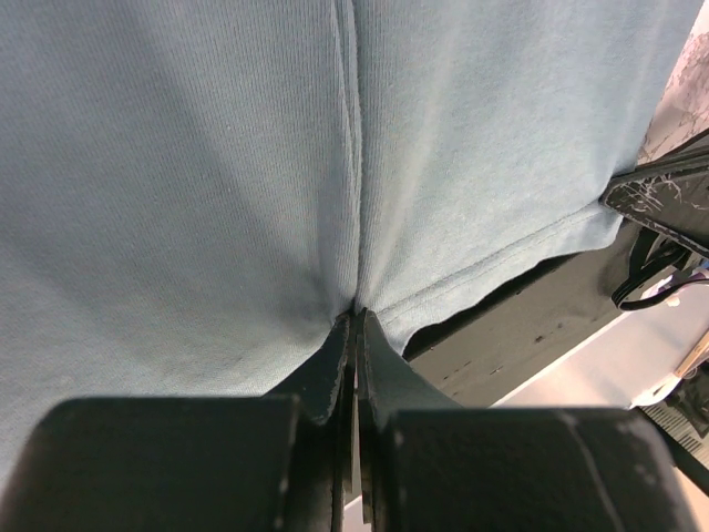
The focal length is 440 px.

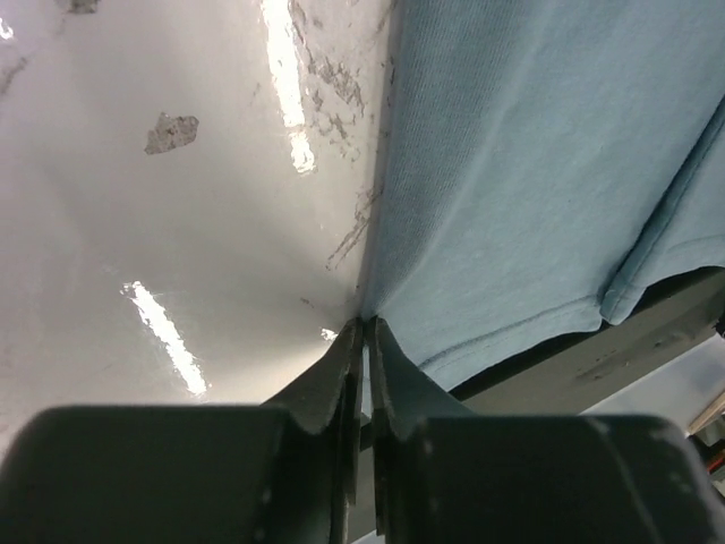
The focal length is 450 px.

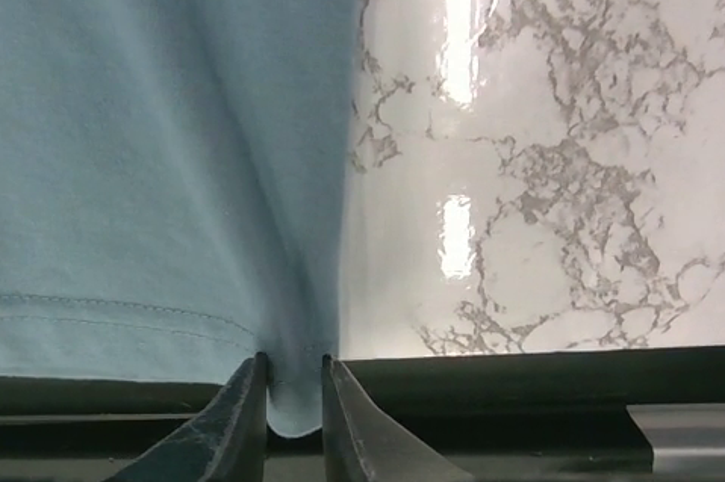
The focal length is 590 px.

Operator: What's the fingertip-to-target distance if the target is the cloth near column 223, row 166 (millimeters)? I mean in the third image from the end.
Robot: 73
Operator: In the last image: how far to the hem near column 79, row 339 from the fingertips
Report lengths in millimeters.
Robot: 63
